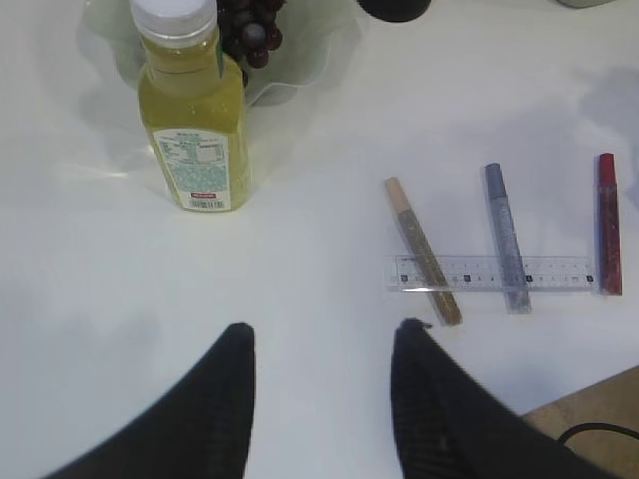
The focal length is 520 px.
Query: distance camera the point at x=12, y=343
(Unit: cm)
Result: 37.0 centimetres.
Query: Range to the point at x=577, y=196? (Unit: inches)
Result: 18.0 inches, roughly.
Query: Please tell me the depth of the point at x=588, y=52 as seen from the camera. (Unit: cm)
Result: 51.9 centimetres or so.
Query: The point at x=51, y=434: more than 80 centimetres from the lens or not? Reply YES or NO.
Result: NO.
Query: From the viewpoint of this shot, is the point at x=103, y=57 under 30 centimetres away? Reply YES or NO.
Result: NO.
